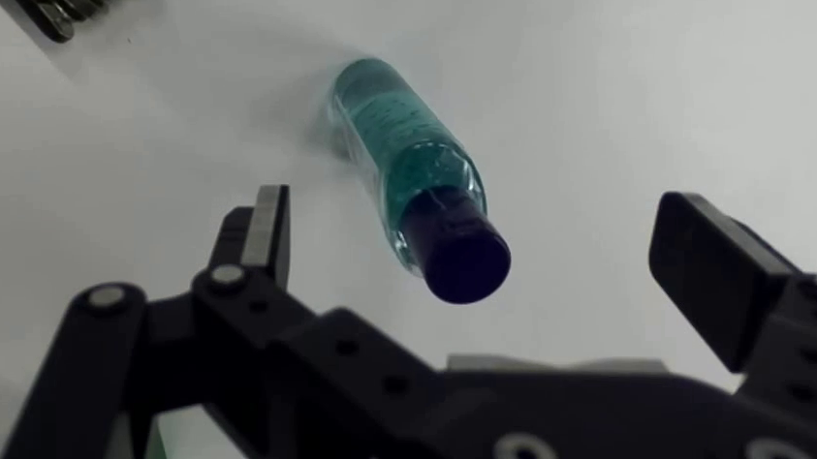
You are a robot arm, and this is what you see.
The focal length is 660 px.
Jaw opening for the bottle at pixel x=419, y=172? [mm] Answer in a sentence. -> The width across the bottle at pixel x=419, y=172 works out to 30 mm.
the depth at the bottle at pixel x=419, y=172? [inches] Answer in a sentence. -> The distance from the camera to the bottle at pixel x=419, y=172 is 7.5 in.
